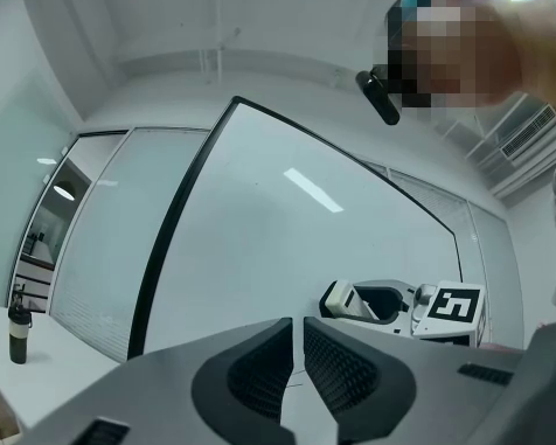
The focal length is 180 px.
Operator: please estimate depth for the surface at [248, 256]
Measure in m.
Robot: 0.271 metres.
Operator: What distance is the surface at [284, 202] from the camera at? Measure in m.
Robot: 0.332 metres.
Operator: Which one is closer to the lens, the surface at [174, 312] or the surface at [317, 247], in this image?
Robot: The surface at [174, 312].
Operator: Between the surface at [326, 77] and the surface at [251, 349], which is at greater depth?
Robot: The surface at [326, 77].
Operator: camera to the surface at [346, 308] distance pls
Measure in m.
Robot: 0.230 metres.
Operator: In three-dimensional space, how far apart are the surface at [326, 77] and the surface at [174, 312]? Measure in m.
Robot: 2.447 metres.
